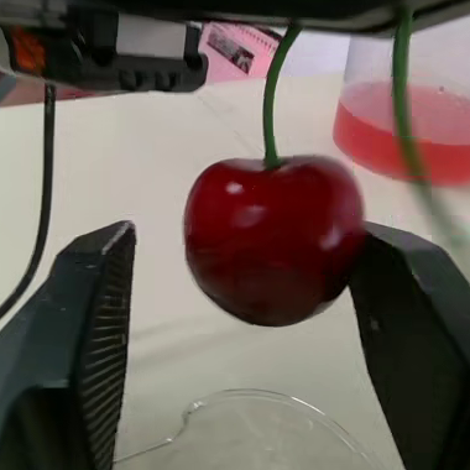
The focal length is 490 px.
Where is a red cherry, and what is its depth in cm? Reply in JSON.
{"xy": [275, 235], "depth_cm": 7.8}
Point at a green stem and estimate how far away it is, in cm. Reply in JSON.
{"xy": [272, 161], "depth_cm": 8.8}
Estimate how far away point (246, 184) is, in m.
0.082
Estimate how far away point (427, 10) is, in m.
0.065
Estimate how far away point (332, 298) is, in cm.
8.3
